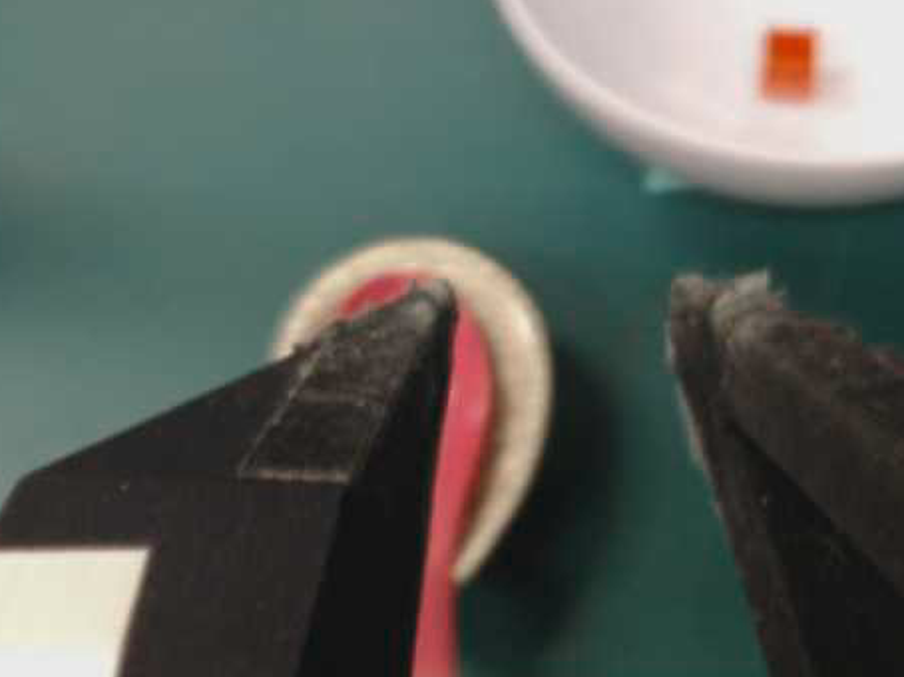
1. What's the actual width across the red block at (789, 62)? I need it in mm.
13 millimeters
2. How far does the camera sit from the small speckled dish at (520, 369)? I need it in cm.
29.3 centimeters
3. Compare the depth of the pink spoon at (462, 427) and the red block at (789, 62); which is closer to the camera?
the pink spoon
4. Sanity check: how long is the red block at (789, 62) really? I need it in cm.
1.9 centimeters
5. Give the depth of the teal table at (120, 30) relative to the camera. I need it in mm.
404 millimeters
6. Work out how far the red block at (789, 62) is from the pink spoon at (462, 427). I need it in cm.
13.4 centimeters
